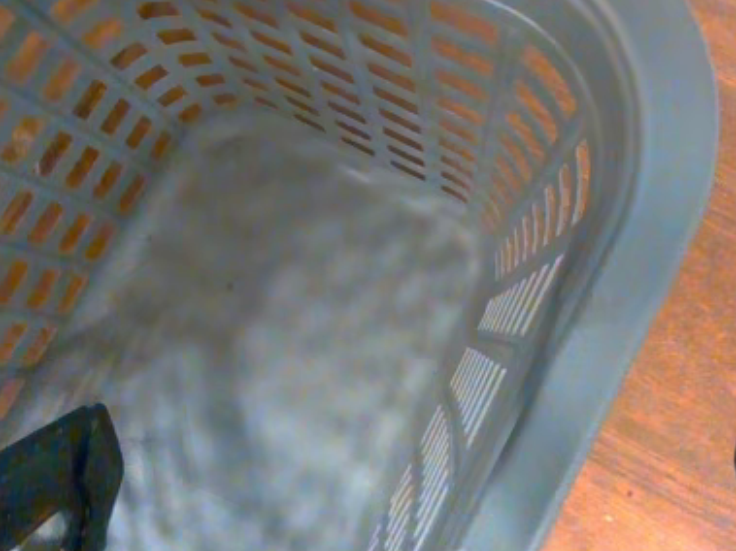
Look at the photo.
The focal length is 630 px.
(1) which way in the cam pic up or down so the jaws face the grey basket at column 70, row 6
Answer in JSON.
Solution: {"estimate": "up"}
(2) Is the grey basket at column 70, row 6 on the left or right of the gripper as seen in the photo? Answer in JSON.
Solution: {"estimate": "left"}
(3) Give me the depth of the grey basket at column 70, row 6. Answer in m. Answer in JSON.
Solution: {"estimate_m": 0.305}
